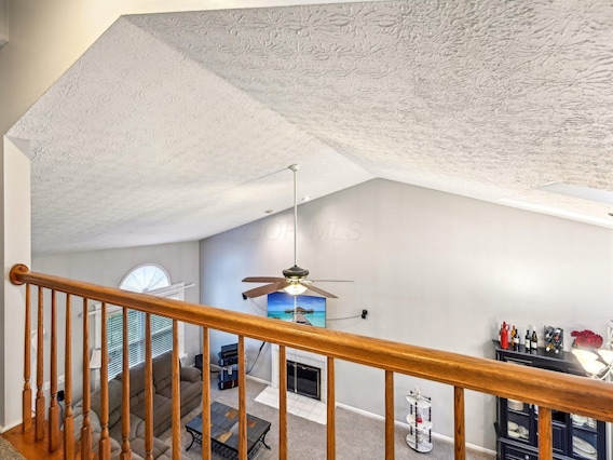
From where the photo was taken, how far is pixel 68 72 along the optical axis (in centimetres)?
132

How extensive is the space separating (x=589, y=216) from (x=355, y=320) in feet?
11.7

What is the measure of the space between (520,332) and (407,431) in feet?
7.85

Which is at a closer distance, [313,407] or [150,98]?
[150,98]

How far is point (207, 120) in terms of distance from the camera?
206 centimetres

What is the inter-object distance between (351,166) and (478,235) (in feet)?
7.44

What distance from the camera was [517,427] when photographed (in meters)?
4.35

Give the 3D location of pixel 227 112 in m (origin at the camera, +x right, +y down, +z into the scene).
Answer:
(-0.52, -0.76, 2.04)

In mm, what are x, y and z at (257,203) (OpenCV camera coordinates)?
(-784, -419, 5010)

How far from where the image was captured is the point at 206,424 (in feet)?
3.44

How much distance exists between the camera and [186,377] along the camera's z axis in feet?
18.7

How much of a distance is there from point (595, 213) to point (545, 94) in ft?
10.4

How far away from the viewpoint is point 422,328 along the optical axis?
528cm

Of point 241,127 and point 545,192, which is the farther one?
point 545,192

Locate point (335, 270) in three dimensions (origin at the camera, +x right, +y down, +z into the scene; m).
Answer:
(0.52, 0.76, 6.01)

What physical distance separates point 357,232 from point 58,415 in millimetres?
4879

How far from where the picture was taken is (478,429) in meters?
4.78

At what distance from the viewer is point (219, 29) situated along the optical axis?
1.15m

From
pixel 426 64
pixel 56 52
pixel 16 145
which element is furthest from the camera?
pixel 16 145

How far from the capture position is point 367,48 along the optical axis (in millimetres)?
1027

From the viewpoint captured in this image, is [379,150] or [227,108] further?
[379,150]

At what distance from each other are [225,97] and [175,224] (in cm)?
330

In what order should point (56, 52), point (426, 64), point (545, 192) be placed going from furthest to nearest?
point (545, 192) > point (56, 52) > point (426, 64)
